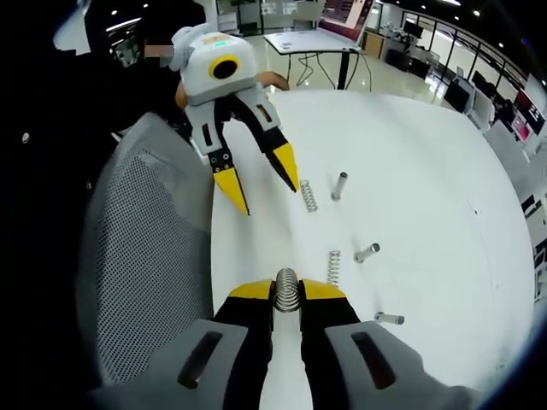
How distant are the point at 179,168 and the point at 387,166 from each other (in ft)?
1.289

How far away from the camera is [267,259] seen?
0.246 meters

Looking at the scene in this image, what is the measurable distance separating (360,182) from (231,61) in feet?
0.909

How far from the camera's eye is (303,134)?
37.4 centimetres

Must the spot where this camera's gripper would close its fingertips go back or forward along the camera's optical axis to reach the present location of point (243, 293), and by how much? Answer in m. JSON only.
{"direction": "back", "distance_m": 0.036}

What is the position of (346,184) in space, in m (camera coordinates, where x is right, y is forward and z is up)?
(0.116, 0.303, 0.033)

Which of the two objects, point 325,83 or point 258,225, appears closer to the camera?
point 258,225

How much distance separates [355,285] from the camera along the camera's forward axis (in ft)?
0.714

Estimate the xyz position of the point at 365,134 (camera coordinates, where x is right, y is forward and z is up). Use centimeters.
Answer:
(20.0, 37.3, 16.0)

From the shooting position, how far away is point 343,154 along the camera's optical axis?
1.117ft

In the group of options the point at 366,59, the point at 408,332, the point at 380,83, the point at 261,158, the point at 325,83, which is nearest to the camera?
the point at 408,332

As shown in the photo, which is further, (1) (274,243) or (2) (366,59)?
(2) (366,59)

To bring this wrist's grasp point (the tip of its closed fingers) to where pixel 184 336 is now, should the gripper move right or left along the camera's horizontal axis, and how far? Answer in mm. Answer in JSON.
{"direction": "left", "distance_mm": 39}

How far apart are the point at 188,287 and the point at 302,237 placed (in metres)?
0.188

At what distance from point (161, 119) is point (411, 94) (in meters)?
3.743

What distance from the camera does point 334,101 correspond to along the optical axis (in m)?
0.451

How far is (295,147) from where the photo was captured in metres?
0.355

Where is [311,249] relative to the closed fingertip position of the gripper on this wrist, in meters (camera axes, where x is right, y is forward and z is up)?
(0.040, 0.124, -0.005)

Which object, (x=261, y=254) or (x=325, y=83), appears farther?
(x=325, y=83)

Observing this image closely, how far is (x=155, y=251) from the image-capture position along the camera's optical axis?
19.5 cm

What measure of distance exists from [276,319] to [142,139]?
31.3cm

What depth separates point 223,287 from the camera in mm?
227

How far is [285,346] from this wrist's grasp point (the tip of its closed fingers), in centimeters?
13.7

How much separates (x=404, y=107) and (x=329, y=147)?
409mm

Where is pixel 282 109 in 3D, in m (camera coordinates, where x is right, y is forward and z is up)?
(0.005, 0.431, 0.243)

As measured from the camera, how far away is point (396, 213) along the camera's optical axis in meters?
0.269

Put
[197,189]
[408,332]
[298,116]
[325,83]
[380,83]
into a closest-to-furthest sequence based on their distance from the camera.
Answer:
[408,332], [197,189], [298,116], [325,83], [380,83]
